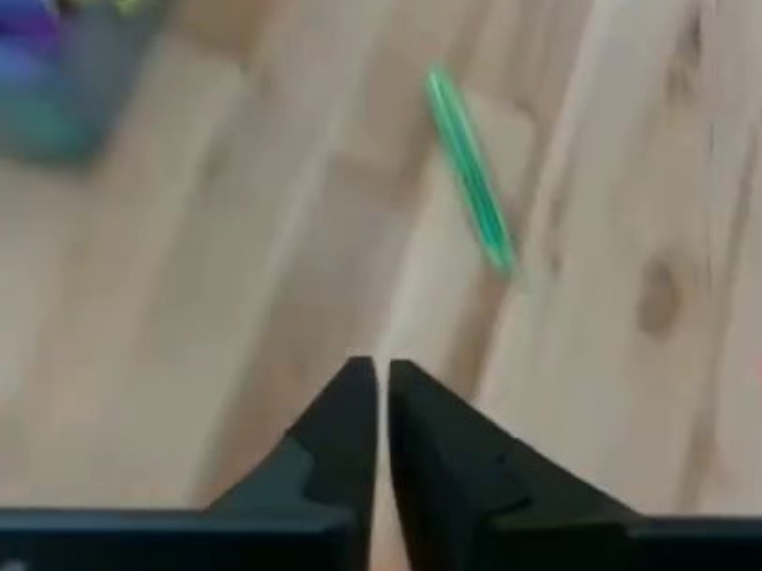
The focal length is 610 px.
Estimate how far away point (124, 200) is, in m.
0.230
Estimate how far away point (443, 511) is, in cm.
7.3
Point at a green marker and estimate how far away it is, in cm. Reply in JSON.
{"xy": [462, 147], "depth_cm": 25.4}
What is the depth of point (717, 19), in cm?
28.9
